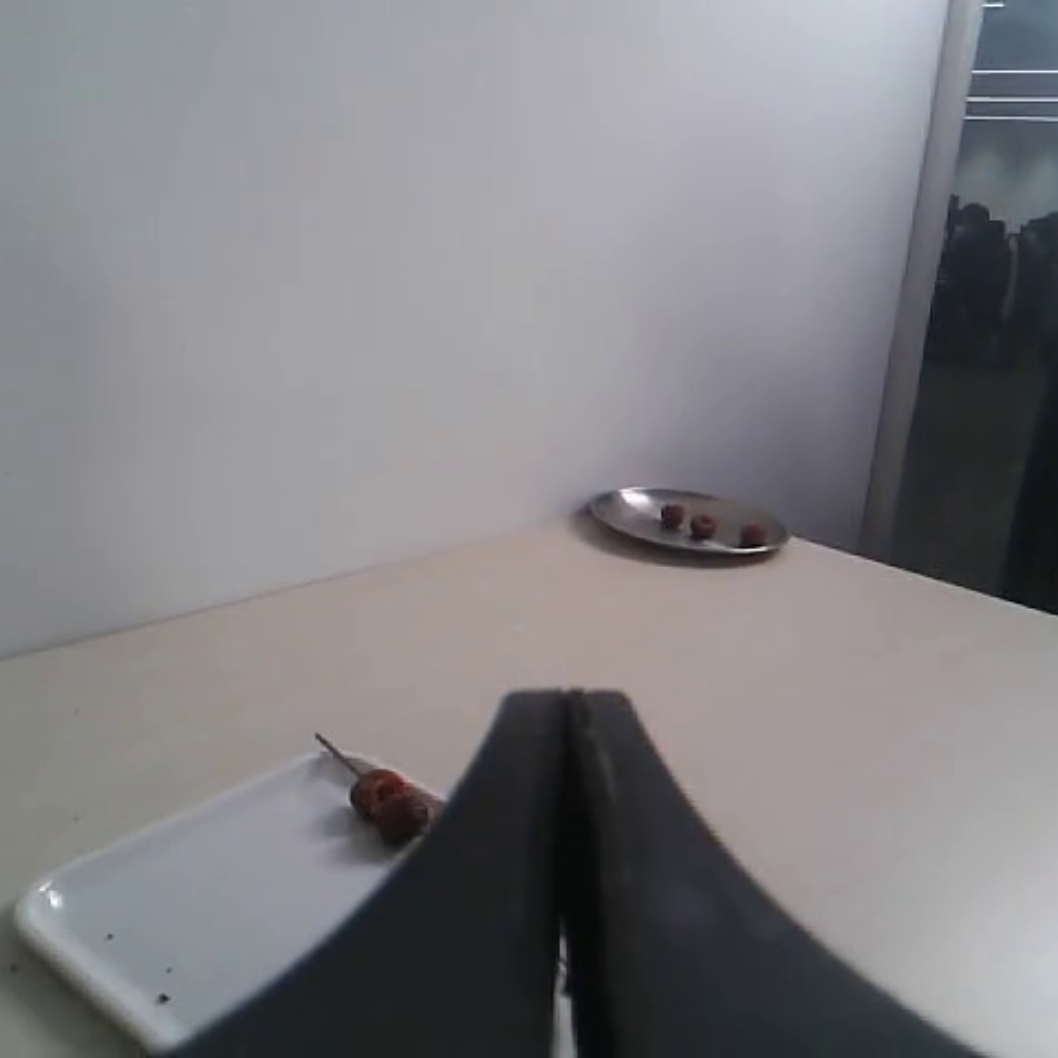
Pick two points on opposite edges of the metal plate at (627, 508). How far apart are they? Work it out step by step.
Real size ≈ 20.4 cm
Opposite edges: (590, 500), (786, 544)
Size in the image = √((786 − 590)² + (544 − 500)²) = 201 px
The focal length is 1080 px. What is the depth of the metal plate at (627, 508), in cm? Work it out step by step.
Depth = focal length × real size ÷ size in the image = 1080 × 20.4 ÷ 201 = 109.6 cm
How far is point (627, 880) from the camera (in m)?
0.079
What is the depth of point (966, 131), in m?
1.485
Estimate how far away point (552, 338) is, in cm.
100.7
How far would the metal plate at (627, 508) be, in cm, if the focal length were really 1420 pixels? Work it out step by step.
Depth = focal length × real size ÷ size in the image = 1420 × 20.4 ÷ 201 = 144.1 cm
